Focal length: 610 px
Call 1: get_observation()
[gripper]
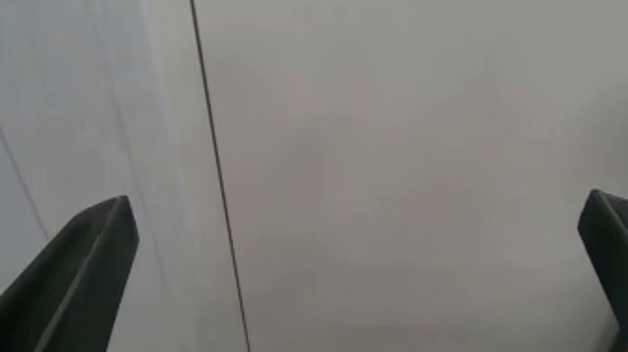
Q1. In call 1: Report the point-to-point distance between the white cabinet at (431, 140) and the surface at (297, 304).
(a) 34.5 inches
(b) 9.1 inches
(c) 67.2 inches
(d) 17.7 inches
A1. (b) 9.1 inches

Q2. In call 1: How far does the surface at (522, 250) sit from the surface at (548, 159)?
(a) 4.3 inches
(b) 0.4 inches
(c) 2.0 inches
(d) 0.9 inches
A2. (a) 4.3 inches

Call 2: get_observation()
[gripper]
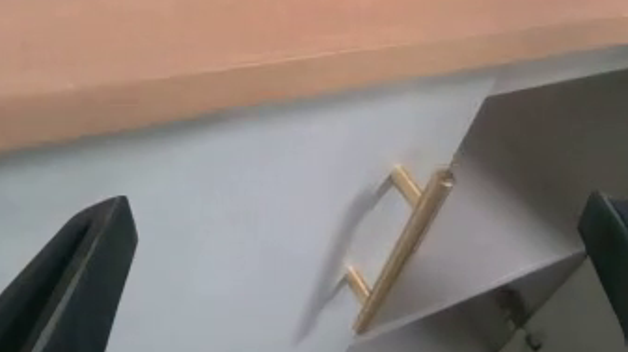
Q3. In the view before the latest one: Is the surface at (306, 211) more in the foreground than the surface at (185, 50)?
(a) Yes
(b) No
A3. (b) No

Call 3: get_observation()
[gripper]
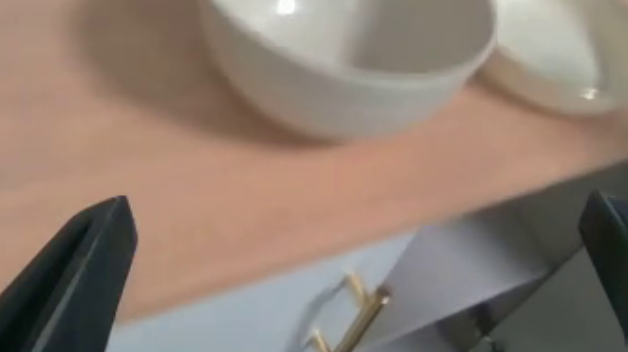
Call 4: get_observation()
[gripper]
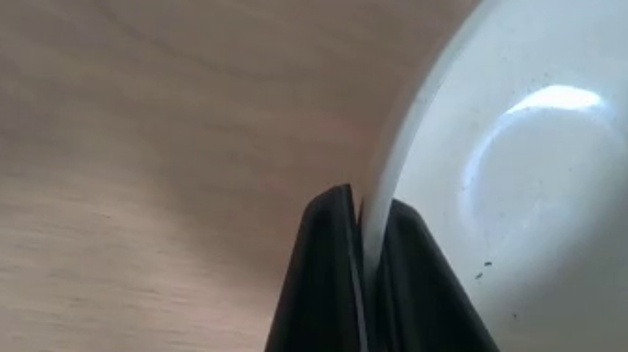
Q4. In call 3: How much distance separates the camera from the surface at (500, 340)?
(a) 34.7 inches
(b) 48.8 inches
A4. (a) 34.7 inches

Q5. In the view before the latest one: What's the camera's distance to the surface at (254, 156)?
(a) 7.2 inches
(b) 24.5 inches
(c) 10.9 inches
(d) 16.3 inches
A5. (c) 10.9 inches

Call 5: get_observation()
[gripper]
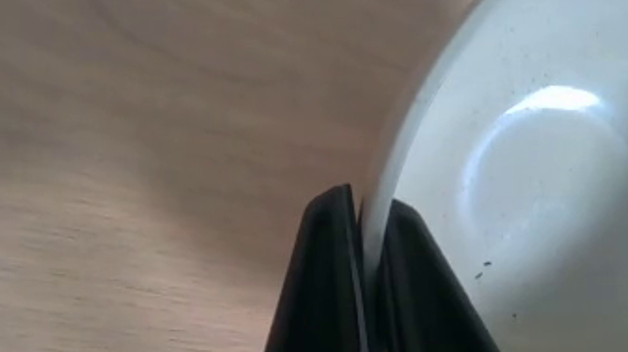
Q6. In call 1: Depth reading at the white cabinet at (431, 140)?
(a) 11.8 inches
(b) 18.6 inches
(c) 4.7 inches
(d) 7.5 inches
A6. (b) 18.6 inches

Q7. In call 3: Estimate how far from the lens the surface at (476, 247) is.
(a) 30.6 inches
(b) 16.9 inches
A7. (a) 30.6 inches

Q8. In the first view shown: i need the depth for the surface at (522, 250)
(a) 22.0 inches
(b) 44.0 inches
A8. (a) 22.0 inches

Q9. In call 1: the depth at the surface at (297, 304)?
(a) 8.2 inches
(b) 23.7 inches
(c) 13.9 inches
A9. (b) 23.7 inches

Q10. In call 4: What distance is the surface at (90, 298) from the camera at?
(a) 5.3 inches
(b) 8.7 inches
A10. (a) 5.3 inches

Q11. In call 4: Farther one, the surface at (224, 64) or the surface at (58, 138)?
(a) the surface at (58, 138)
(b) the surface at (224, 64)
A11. (b) the surface at (224, 64)

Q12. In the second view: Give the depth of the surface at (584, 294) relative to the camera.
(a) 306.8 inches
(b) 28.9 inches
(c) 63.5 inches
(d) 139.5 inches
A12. (b) 28.9 inches

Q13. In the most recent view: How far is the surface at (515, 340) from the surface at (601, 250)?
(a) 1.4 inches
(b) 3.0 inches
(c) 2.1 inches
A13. (a) 1.4 inches

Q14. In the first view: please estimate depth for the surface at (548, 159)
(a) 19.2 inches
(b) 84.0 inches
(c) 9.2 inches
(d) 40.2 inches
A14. (a) 19.2 inches

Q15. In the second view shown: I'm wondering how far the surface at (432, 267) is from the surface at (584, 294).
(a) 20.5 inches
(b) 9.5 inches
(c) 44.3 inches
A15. (b) 9.5 inches

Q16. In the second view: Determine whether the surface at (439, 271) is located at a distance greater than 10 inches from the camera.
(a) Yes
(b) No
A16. (a) Yes

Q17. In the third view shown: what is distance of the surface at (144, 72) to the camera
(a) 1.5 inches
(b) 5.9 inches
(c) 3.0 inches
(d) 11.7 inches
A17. (d) 11.7 inches

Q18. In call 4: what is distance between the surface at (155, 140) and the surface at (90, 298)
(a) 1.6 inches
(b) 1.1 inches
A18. (a) 1.6 inches

